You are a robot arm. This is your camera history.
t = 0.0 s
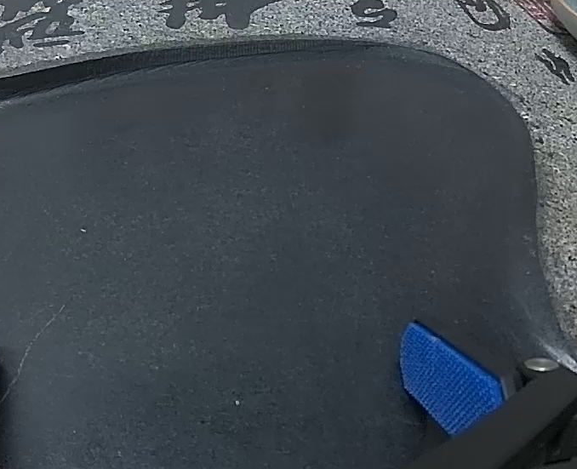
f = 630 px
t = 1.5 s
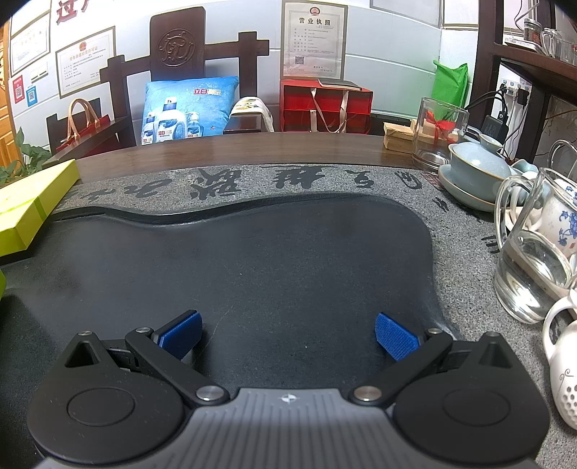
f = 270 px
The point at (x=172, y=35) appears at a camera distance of 78.9 cm.
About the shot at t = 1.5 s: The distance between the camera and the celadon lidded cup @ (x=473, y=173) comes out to 22.7 cm.
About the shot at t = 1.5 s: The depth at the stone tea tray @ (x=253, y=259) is 19.2 cm.
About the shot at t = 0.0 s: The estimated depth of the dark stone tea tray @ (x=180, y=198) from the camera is 18.9 cm.
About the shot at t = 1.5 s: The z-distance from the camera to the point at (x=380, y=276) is 17.9 cm.
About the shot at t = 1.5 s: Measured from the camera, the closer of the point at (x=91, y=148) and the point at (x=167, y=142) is the point at (x=167, y=142).
